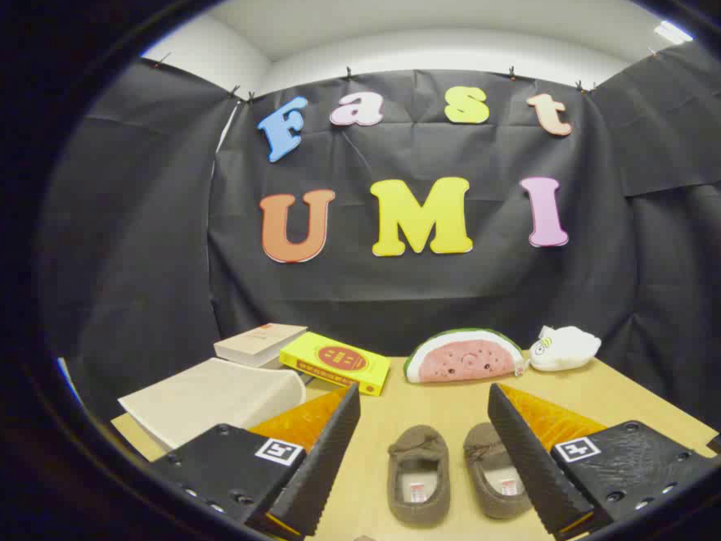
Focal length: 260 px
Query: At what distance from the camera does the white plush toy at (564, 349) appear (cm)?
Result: ~45.9 centimetres
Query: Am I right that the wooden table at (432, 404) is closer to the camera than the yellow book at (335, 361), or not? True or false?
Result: true
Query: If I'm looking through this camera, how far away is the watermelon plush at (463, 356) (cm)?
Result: ~55.2 centimetres
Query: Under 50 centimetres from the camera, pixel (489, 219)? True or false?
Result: false
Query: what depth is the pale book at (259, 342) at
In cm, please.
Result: ~68.6 centimetres
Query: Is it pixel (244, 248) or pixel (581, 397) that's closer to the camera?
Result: pixel (581, 397)
